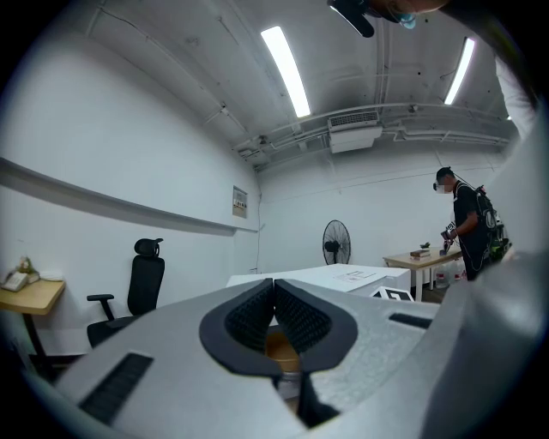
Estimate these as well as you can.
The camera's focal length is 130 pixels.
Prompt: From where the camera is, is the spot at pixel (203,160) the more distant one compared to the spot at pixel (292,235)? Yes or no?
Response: No.

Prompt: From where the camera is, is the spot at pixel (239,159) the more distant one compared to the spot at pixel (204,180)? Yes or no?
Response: Yes.

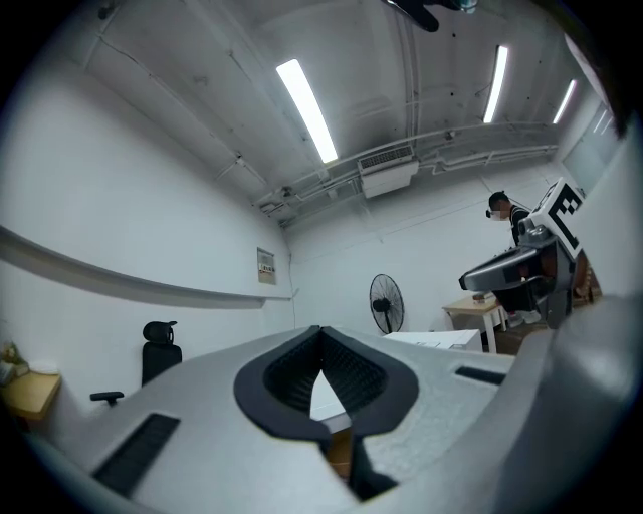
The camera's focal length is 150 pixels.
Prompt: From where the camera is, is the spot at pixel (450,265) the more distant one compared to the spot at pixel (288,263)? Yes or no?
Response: No.

